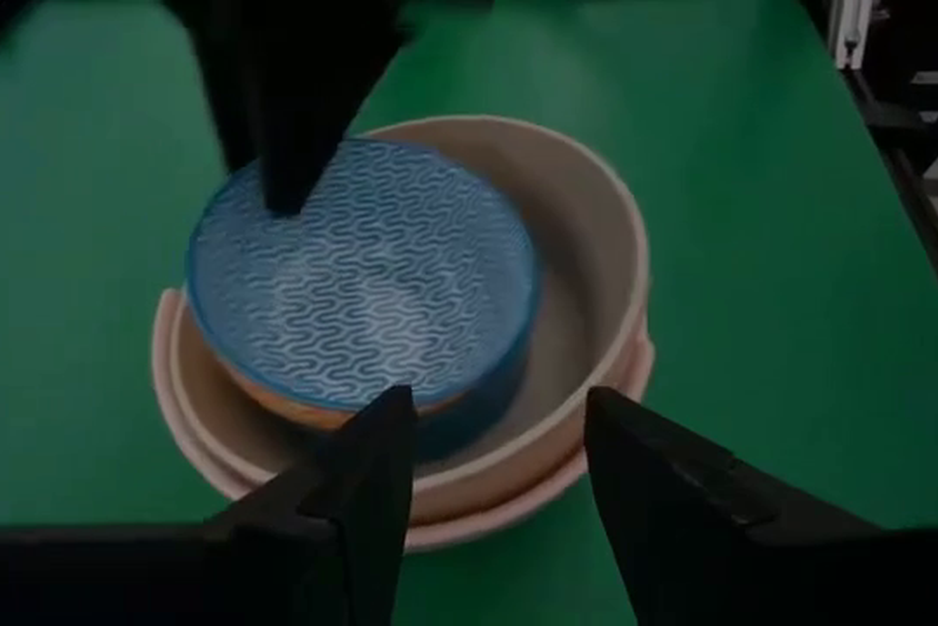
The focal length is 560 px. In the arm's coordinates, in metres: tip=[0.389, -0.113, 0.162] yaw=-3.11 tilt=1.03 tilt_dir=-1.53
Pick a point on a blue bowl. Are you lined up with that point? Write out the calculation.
Blue bowl: pixel (363, 287)
Where the gripper would land if lowered vertically: (496, 532)
Gap right in the image ≈ -0.042 m
Gap up in the image ≈ 0.072 m
Image right, in the arm's axes = (cos(yaw), sin(yaw)) = (cos(-3.11), sin(-3.11)) = (-1.000, -0.032)
Image up, in the arm's axes = (-sin(yaw), cos(yaw)) = (0.032, -1.000)
Move = gap right · image right + gap up · image up = -0.042 · (-1.000, -0.032) + 0.072 · (0.032, -1.000) = (0.044, -0.071) m
New position = tip + move = (0.389, -0.113) + (0.044, -0.071) = (0.433, -0.184) m
Length of the move = √(0.044² + (-0.071)²) = 0.084 m
Lined up (within 0.02 m)? 0.084 ≥ 0.02, so no
